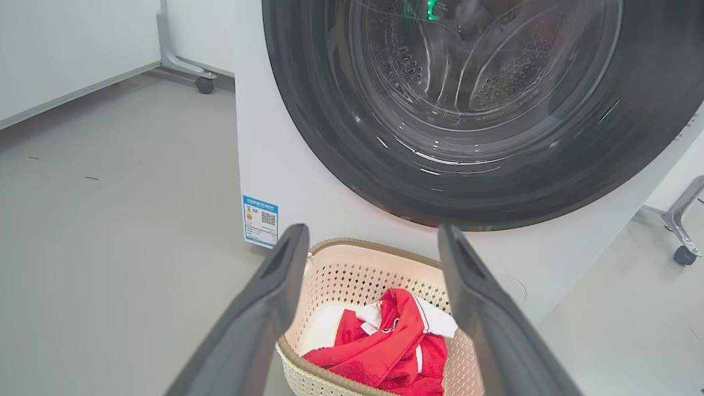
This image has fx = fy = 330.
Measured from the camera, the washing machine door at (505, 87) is 397 mm away.
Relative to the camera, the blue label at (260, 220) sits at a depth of 593 mm.
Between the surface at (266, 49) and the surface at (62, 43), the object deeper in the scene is the surface at (62, 43).
